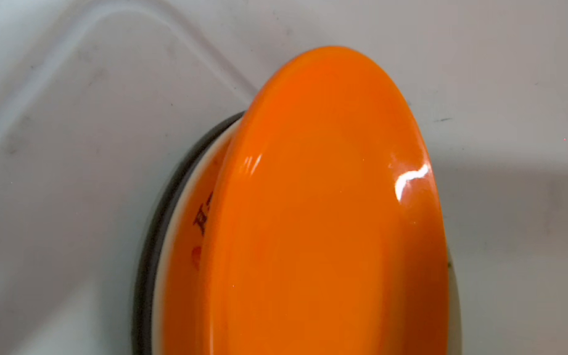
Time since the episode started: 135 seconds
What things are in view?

Stacked dishes on a pale surface

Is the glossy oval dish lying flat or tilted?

Tilted

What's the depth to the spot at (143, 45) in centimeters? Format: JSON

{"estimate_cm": 14.9}

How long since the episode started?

135 seconds

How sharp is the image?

Slightly soft

